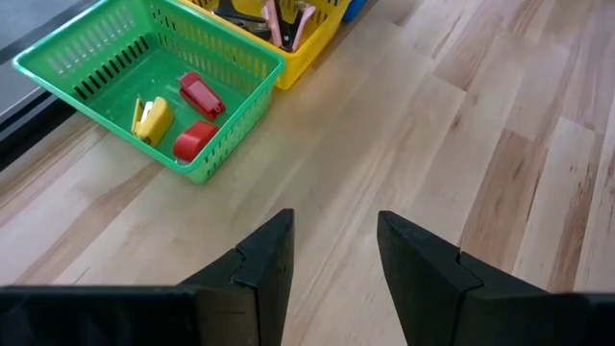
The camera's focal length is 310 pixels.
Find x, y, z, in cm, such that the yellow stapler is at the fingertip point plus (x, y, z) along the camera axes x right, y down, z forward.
(-13.2, -6.5, 13.0)
